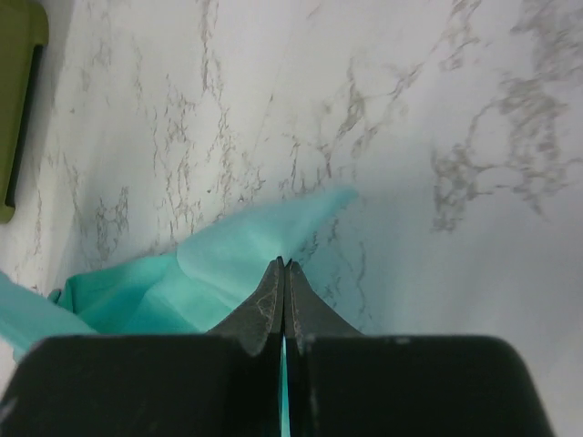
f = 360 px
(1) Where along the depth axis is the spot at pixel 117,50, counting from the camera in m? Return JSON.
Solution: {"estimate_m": 0.386}
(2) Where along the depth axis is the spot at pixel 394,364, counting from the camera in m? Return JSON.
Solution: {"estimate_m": 0.032}
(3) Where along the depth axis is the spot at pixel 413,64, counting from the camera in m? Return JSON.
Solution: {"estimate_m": 0.218}
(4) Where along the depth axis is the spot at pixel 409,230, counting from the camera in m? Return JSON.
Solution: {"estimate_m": 0.219}
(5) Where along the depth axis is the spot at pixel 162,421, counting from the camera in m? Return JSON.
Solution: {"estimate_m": 0.029}
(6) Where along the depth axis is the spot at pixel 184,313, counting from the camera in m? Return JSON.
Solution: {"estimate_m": 0.302}
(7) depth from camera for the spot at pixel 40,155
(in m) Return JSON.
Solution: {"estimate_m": 0.482}
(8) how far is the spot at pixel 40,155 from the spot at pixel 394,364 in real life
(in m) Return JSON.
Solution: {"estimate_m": 0.580}
